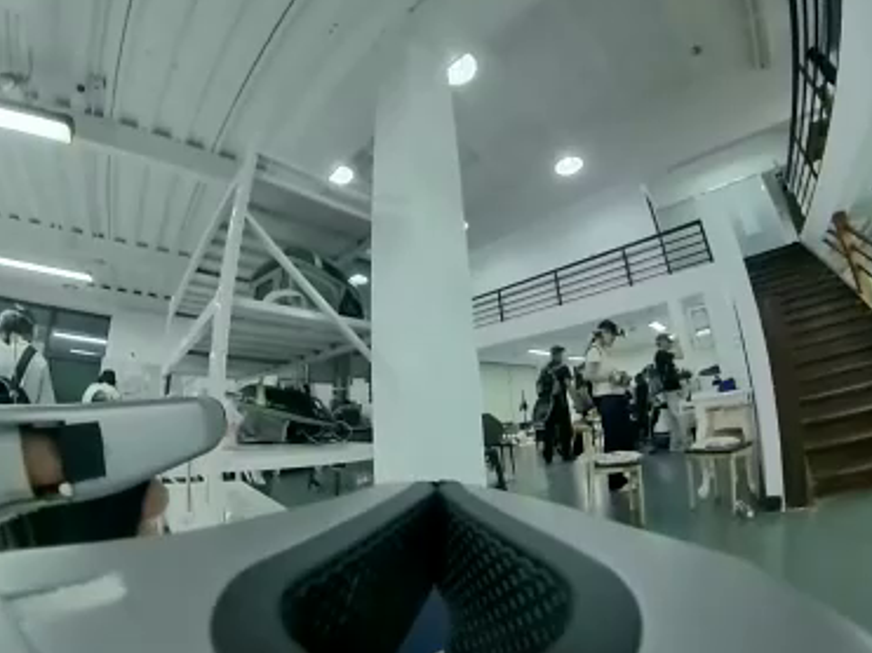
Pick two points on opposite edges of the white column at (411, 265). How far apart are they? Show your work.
Actual size ≈ 30.8 cm
Edge pixels: (371, 267), (468, 264)
Size in pixels = sqrt((468 - 371)^2 + (267 - 264)^2) = 97 px
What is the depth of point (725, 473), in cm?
206.3
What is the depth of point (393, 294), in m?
1.049
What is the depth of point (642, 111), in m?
4.969
